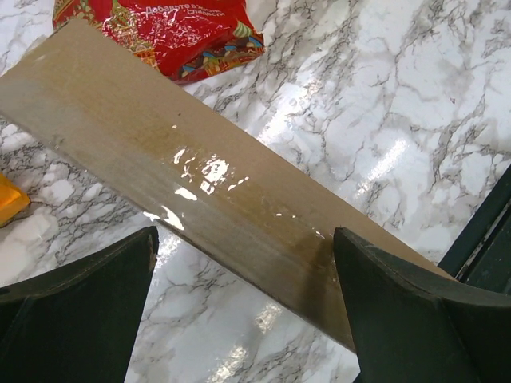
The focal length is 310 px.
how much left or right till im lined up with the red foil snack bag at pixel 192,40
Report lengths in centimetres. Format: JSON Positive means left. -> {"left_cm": 5.7}
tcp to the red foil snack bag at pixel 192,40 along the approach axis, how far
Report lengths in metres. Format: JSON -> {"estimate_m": 0.229}
